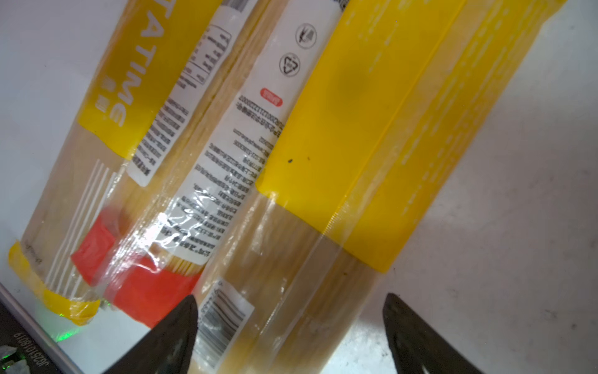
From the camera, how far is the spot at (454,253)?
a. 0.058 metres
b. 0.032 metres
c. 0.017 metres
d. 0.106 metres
d.
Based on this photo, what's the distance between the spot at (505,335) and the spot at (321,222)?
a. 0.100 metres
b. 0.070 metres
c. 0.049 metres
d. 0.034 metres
a.
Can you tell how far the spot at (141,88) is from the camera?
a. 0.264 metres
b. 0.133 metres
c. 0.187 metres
b.
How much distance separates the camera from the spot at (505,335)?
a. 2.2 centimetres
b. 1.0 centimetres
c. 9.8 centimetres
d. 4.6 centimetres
c.
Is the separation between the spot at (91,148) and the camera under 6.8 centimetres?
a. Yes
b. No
b.
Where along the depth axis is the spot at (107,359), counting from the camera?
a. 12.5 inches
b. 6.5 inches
b.
